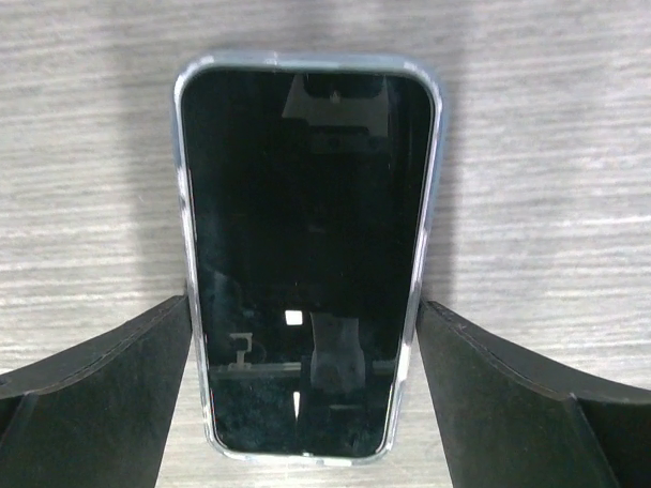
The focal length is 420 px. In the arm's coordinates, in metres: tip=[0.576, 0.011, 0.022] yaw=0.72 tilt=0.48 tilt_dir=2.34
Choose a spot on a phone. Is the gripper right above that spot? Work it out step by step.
Phone: at (306, 152)
Where the gripper would land: (302, 307)
Offset right in the picture ≈ 0.002 m
Offset up in the picture ≈ 0.055 m
Picture right, in the arm's axes = (cos(yaw), sin(yaw)) = (cos(0.72), sin(0.72)) = (0.752, 0.659)
Picture up, in the arm's axes = (-sin(yaw), cos(yaw)) = (-0.659, 0.752)
Move = offset right · picture right + offset up · picture up = 0.002 · (0.752, 0.659) + 0.055 · (-0.659, 0.752) = (-0.035, 0.043) m
Target = tip + move = (0.576, 0.011) + (-0.035, 0.043) = (0.541, 0.054) m
Distance to move = √((-0.035)² + 0.043²) = 0.055 m
Lined up (within 0.02 m)? 0.055 ≥ 0.02, so no
